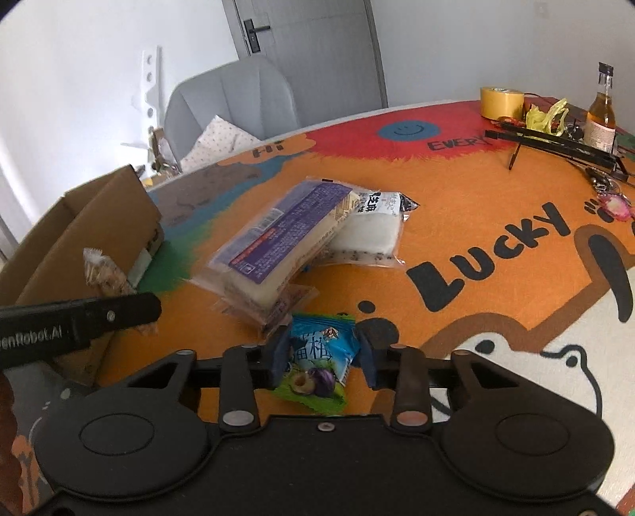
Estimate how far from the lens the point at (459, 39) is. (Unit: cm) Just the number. 83.7
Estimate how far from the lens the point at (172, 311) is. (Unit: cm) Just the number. 22.9
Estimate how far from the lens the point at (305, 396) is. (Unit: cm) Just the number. 12.1
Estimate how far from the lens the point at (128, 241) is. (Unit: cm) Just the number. 24.3
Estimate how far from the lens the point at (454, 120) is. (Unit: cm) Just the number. 41.4
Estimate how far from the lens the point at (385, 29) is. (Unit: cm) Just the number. 134.9
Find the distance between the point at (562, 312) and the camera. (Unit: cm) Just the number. 15.2
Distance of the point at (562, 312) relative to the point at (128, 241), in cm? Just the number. 36.8
